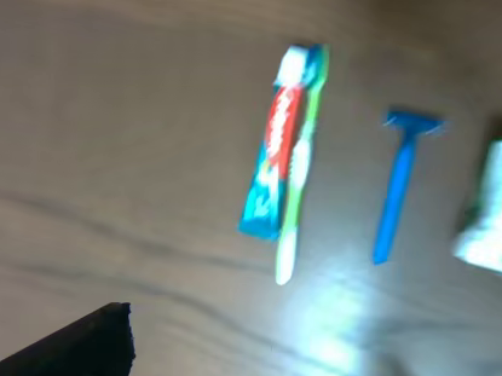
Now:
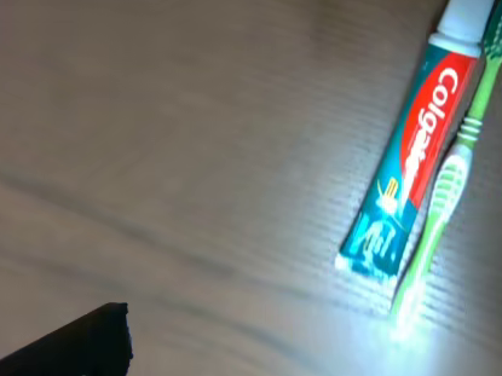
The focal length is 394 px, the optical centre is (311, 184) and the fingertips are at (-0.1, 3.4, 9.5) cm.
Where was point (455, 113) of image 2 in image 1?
[294, 122]
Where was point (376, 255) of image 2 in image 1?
[262, 220]
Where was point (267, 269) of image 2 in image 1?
[195, 243]
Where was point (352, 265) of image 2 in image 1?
[249, 230]
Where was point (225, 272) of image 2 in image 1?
[166, 251]
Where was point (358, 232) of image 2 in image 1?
[250, 204]
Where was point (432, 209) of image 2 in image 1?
[291, 183]
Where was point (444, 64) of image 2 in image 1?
[282, 94]
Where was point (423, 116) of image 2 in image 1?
[276, 125]
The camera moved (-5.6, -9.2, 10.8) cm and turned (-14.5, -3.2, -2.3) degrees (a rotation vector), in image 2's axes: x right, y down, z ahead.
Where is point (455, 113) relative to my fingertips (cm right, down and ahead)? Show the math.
Same point in image 1: (294, 122)
Lens distortion: small
Corrected for the turn = (294, 122) rotated by (14.5, 3.2, 2.3) degrees = (320, 13)
Shift in x = 320 - 455 = -135 px
Pixels from centre = 320 - 311 = 9 px
Depth = (focal length * move right - pixels from centre * move ahead) / shift = (394 * (-5.6) - 9 * 10.8) / (-135) = (-2206.4 - 97.2) / (-135) = -2303.6 / (-135) = 17.1 cm
Right of the camera = (x - centre x) * depth / focal length = (455 - 311) * 17.1 / 394 = 6.2 cm
Down from the camera = (y - centre y) * depth / focal length = (113 - 184) * 17.1 / 394 = -3.1 cm
From the fingertips = (right, down, depth) - fingertips = (6.2, -3.1, 17.1) - (-0.1, 3.4, 9.5) = (6.3, -6.5, 7.6) cm
Would closing now pinch that exact spot? no
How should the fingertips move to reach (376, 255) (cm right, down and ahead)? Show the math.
Same point in image 1: (262, 220)
Lens distortion: small
Corrected for the turn = (262, 220) rotated by (14.5, 3.2, 2.3) degrees = (285, 118)
Shift in y = 118 - 255 = -137 px
Pixels from centre = 118 - 184 = -66 px
Depth = (focal length * move down - pixels from centre * move ahead) / shift = (394 * (-9.2) - (-66) * 10.8) / (-137) = (-3624.8 - (-712.8)) / (-137) = -2912 / (-137) = 21.3 cm
Right of the camera = (x - centre x) * depth / focal length = (376 - 311) * 21.3 / 394 = 3.5 cm
Down from the camera = (y - centre y) * depth / focal length = (255 - 184) * 21.3 / 394 = 3.8 cm
From the fingertips = (right, down, depth) - fingertips = (3.5, 3.8, 21.3) - (-0.1, 3.4, 9.5) = (3.6, 0.4, 11.8) cm
Would closing now pinch that exact spot? no
